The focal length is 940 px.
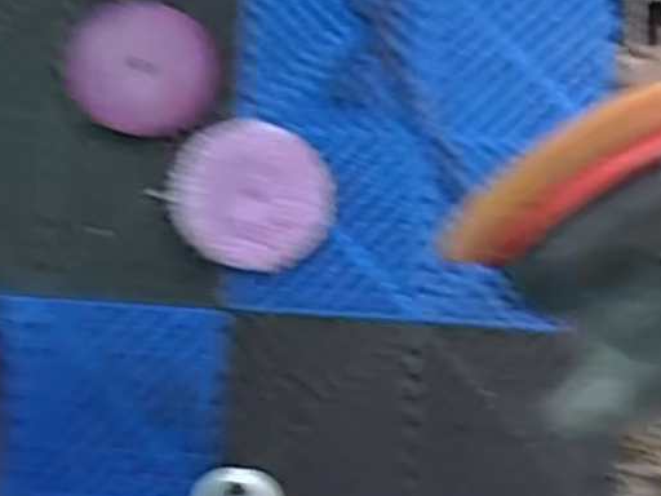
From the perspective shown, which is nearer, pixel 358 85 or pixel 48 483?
pixel 48 483

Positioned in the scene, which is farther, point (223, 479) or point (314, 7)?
point (314, 7)

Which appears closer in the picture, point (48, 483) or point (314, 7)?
point (48, 483)

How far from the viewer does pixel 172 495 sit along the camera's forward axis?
92.8 centimetres

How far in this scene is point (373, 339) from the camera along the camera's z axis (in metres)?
0.973

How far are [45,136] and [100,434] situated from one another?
32.7cm

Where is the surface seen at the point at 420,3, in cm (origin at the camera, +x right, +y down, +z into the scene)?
(9.9, -27.2, 104.3)

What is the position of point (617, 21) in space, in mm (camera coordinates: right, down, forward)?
(318, -252, 1057)

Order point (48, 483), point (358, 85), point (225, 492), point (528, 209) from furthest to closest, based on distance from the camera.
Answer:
point (358, 85)
point (48, 483)
point (225, 492)
point (528, 209)

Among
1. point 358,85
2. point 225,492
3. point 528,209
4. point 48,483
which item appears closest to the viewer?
point 528,209

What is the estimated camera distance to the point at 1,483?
0.918 meters

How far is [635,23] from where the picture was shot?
1087 mm

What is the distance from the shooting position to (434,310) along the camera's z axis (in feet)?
3.214

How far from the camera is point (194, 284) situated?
96.5 centimetres

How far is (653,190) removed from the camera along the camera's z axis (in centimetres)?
45.8

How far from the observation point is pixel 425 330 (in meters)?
0.978

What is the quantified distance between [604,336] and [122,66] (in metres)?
0.689

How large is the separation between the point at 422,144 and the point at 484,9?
171mm

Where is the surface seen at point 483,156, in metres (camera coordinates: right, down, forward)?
(0.164, -0.098, 1.017)

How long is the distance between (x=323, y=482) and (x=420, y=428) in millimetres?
113

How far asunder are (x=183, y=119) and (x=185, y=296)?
191 millimetres

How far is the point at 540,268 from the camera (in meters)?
0.467

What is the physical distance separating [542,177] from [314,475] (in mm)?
557
